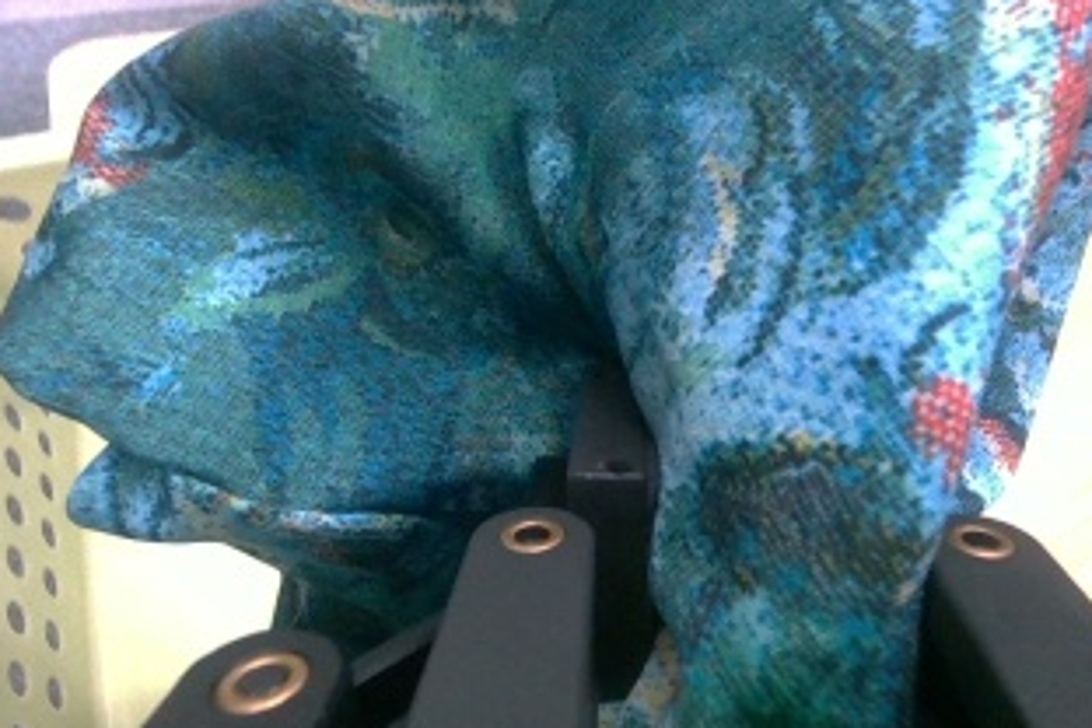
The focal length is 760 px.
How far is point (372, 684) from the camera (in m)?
0.07
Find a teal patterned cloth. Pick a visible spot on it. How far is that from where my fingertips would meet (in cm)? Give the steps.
Where the fingertips would meet: at (709, 432), depth ≈ 11.2 cm
Teal patterned cloth: at (446, 187), depth ≈ 9.4 cm
Forward = object depth - fingertip depth = 9.4 - 11.2 = -1.8 cm
Right of the fingertips ≈ -3.4 cm
Down from the fingertips ≈ -3.1 cm
Straight-line distance = √(forward² + right² + down²) = √((-1.8)² + (-3.4)² + (-3.1)²) = 4.9 cm
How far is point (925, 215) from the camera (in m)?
0.07
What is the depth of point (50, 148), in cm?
20.5
